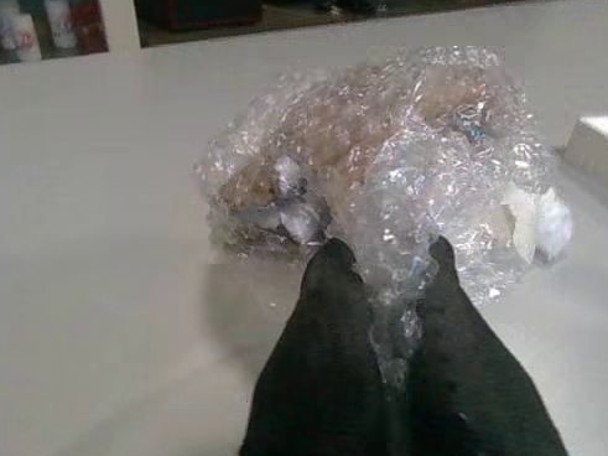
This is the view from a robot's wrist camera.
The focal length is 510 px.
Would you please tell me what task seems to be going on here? The gripper seems to be grasping or handling a crumpled bundle of clear plastic.
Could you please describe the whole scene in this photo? Two dark gripper fingers reach in from the bottom towards a crumpled, shiny bundle of clear plastic on a pale surface. Something brownish shows through the plastic, and there are whitish bits near its sides. Part of a white object is at the right edge, and some blurry items are in the background at the top left.
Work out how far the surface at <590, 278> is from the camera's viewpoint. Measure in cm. 23.4 centimetres
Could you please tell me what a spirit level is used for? A spirit level is used to check whether a surface is perfectly horizontal or vertical.
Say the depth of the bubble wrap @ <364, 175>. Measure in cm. 9.7 centimetres
